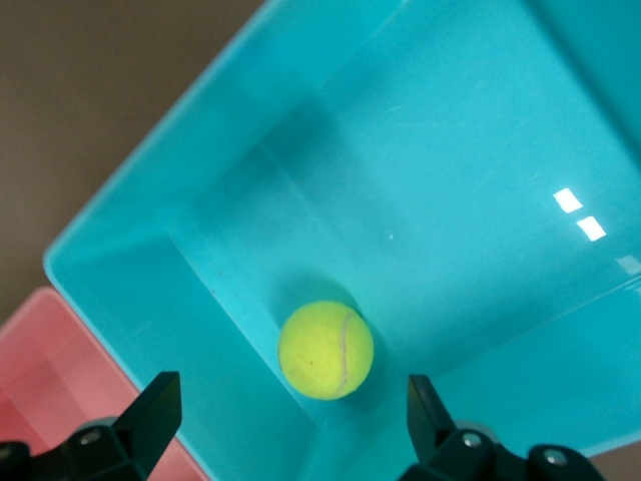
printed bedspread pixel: Not in frame.
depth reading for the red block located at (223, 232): Not in this picture.
